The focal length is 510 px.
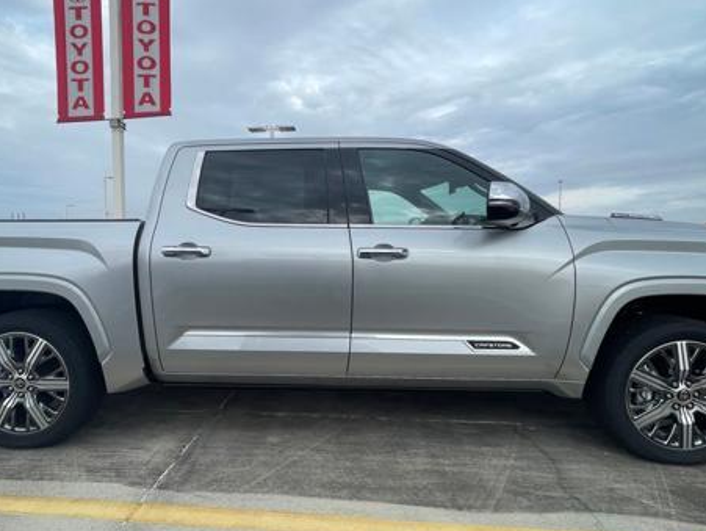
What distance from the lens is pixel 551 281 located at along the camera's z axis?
3.08 m

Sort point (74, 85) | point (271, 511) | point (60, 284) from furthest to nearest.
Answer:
point (74, 85) > point (60, 284) > point (271, 511)

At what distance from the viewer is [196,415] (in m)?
3.67

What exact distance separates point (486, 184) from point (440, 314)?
89 cm

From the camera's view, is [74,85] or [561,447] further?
[74,85]

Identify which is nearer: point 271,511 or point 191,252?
point 271,511

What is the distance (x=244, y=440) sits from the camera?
325 centimetres

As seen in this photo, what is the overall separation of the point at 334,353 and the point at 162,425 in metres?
1.44

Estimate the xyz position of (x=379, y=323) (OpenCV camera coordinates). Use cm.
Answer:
(15, 35, 308)

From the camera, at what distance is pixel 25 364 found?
302 centimetres

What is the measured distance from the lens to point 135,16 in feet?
22.2

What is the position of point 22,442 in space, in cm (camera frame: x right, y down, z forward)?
(-209, 112, 304)

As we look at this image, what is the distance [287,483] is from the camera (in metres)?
2.77

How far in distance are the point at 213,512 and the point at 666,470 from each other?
8.57 ft

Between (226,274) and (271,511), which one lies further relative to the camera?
(226,274)

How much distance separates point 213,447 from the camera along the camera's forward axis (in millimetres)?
3152

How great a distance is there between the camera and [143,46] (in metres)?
6.78

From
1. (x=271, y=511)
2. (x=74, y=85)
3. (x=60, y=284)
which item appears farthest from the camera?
(x=74, y=85)

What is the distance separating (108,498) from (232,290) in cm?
129

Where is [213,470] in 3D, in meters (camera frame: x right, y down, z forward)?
(-0.81, 1.19, 2.87)

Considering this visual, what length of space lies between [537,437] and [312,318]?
68.4 inches

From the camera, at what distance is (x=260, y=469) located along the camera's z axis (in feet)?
9.53

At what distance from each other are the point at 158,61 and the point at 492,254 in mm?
5822
